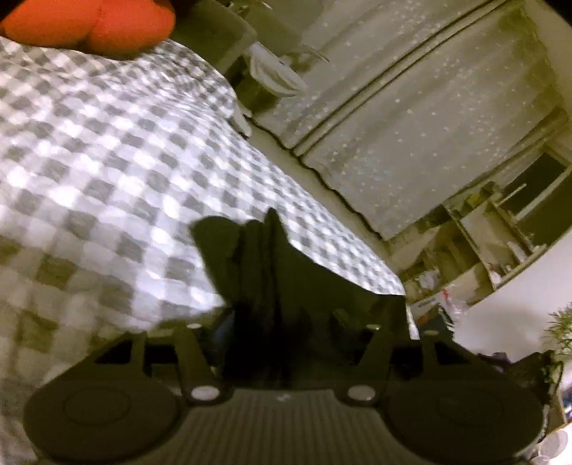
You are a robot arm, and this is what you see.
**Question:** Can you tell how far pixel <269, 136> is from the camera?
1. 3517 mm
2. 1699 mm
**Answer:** 2

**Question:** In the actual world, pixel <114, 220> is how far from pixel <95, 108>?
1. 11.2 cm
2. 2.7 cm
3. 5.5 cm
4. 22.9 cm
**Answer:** 1

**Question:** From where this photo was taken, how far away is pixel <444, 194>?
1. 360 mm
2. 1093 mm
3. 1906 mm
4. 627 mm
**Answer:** 3

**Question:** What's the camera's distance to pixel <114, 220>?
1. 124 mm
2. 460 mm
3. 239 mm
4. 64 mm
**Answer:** 1

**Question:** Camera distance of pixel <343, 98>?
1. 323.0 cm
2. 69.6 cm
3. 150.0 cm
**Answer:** 3

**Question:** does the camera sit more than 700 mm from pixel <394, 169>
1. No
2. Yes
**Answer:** 2

